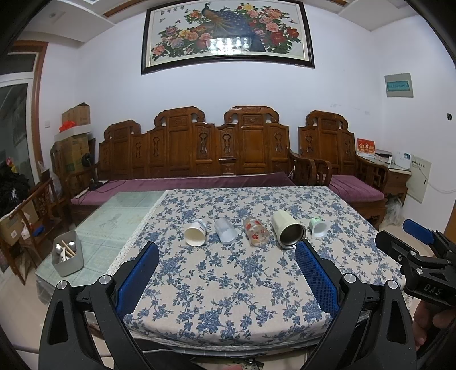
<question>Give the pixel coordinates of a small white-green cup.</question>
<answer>(318, 228)</answer>
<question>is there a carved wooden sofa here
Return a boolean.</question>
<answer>true</answer>
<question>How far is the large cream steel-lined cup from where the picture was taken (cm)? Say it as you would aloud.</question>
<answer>fifty-three centimetres</answer>
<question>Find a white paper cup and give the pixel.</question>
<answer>(195, 234)</answer>
